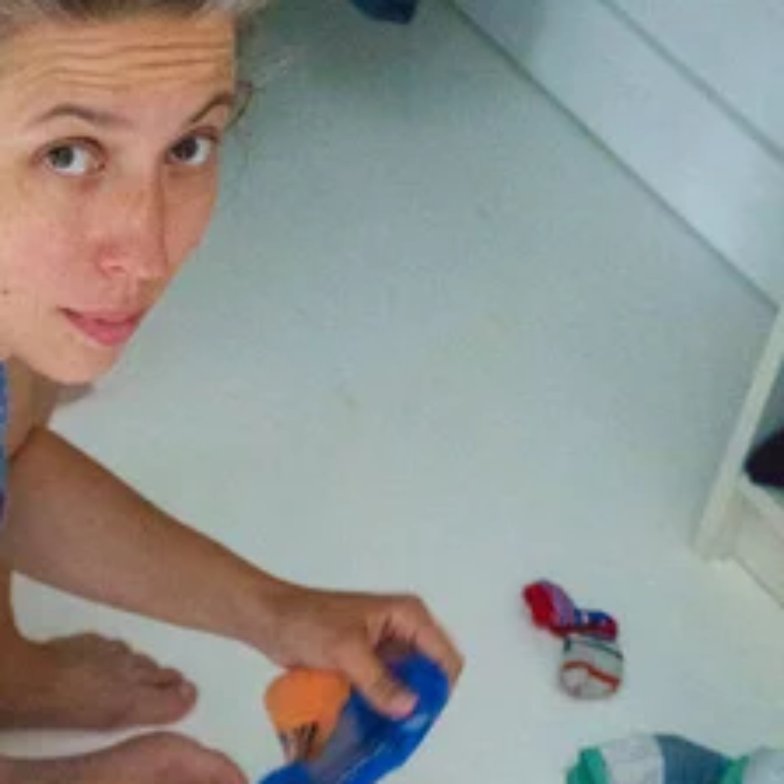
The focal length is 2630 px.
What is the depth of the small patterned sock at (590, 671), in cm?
197.2
